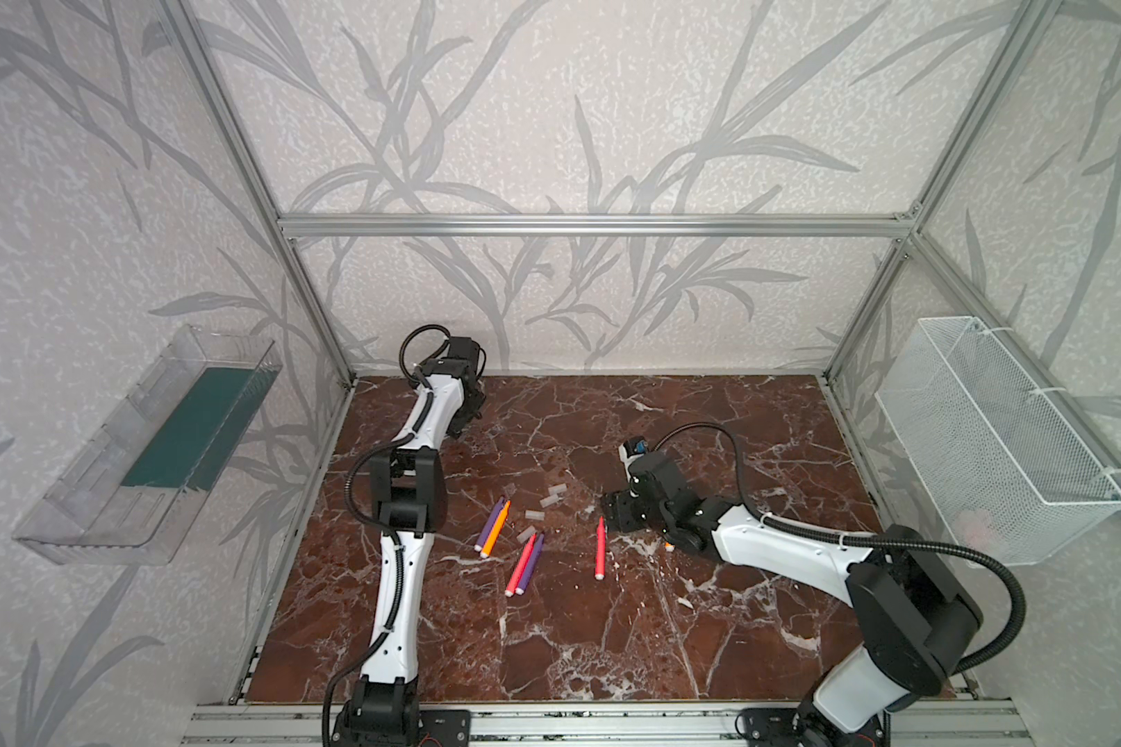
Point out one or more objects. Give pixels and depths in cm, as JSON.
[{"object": "aluminium base rail", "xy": [220, 737], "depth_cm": 76.6}, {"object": "aluminium frame crossbar", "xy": [883, 227], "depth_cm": 96.9}, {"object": "pink object in basket", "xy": [979, 536], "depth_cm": 73.6}, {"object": "white wire mesh basket", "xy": [1017, 473], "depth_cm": 62.5}]
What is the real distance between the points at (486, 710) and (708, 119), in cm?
101.6
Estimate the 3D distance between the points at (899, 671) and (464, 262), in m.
0.957
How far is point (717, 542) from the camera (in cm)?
63.3
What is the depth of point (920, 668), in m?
0.453
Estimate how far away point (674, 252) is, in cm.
104.3
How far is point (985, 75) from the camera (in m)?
0.789
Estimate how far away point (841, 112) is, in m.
0.842
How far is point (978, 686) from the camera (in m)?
0.843
